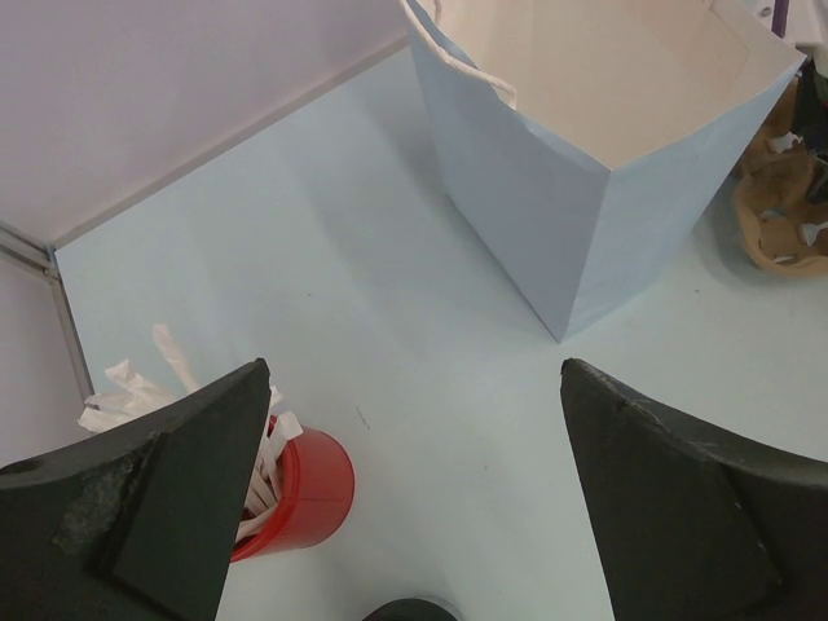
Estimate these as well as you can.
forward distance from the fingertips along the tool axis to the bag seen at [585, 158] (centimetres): 12.2
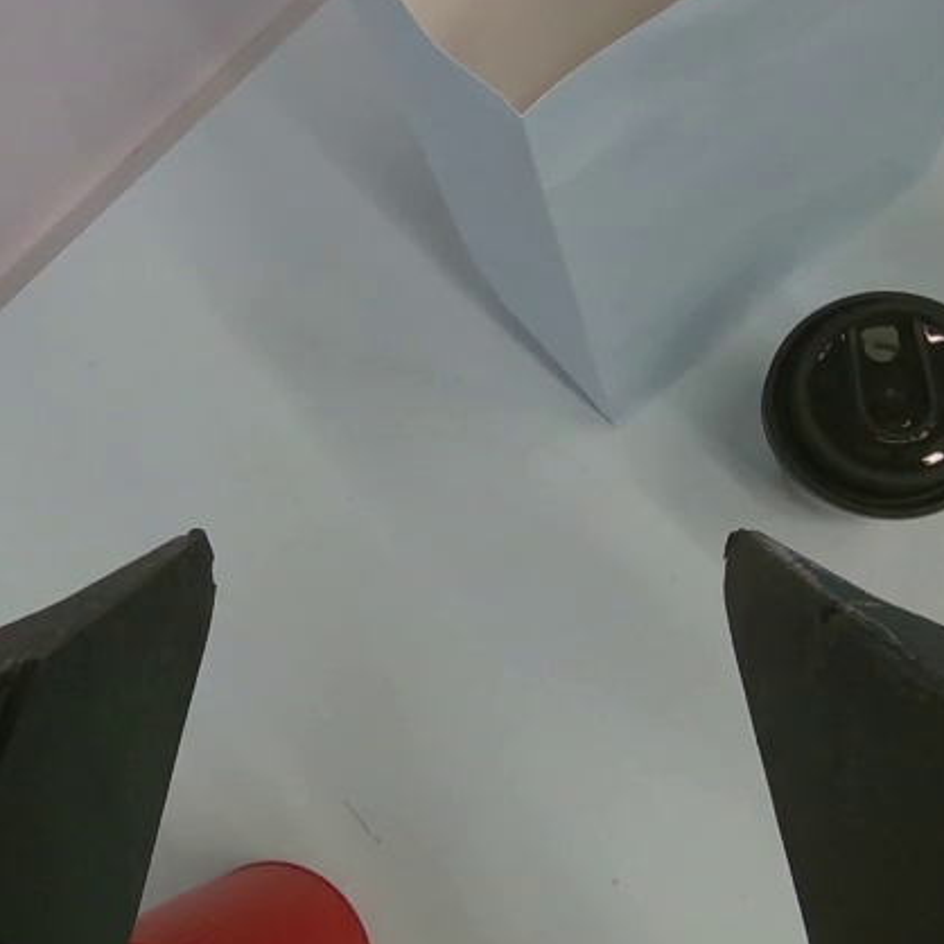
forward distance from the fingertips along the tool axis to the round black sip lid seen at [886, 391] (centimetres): 14.5
